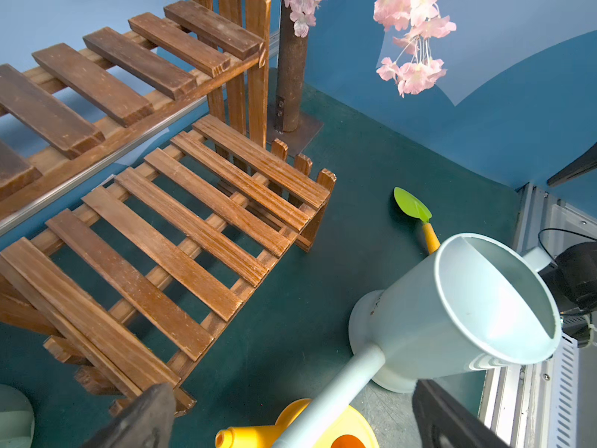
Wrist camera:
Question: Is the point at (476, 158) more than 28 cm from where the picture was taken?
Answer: Yes.

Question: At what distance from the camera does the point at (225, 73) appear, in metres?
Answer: 0.215 m.

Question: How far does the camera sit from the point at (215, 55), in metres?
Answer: 0.211 m.

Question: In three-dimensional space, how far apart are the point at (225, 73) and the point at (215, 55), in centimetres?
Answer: 1.4 cm.

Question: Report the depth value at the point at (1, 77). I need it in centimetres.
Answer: 16.3 cm.

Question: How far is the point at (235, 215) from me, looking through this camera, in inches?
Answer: 11.0 in.

